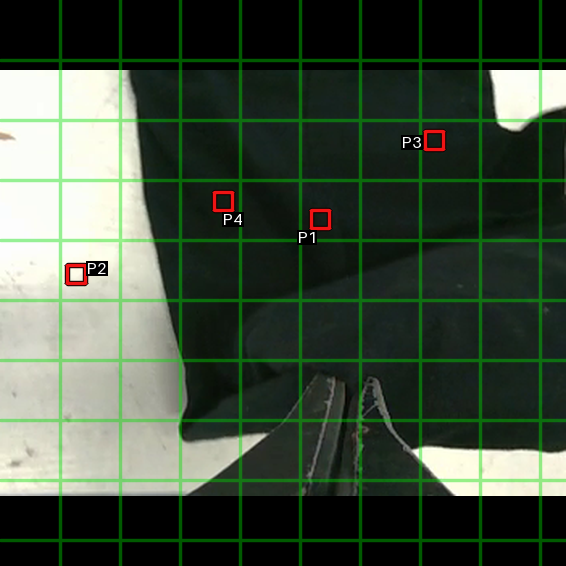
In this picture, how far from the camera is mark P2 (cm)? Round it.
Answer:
about 28 centimeters
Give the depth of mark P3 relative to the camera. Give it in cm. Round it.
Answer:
about 35 centimeters
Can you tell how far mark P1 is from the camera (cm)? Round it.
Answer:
about 31 centimeters
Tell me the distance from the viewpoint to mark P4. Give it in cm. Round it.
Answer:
about 30 centimeters
